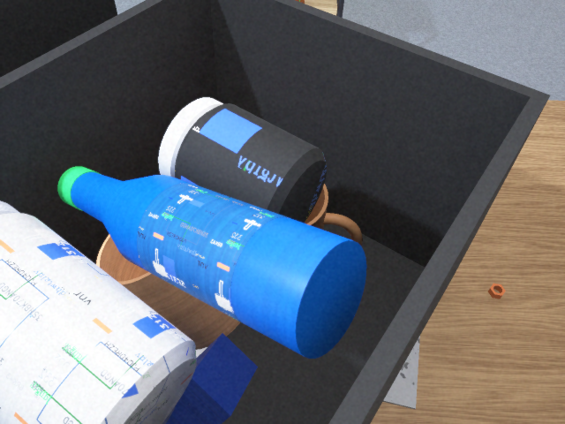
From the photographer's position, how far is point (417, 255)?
502 millimetres

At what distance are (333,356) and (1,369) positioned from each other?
291 millimetres

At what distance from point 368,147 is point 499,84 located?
0.428ft

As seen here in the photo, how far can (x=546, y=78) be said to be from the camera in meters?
2.249

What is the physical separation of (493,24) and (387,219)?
2.455 meters

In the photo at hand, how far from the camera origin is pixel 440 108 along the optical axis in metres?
0.381

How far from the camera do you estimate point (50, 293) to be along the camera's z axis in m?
0.221

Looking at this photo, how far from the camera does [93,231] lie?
1.514ft

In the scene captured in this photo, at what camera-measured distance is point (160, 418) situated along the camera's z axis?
254 millimetres

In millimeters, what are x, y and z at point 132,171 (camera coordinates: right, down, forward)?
(-140, -38, 469)

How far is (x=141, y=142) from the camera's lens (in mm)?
461

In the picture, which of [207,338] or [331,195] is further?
[331,195]

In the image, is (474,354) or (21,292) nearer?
(21,292)

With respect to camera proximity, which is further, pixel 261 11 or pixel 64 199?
pixel 261 11

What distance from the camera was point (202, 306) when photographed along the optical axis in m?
0.367

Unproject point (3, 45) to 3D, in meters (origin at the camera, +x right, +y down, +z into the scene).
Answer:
(-0.231, -0.138, 0.416)

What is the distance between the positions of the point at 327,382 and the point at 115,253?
20.6cm
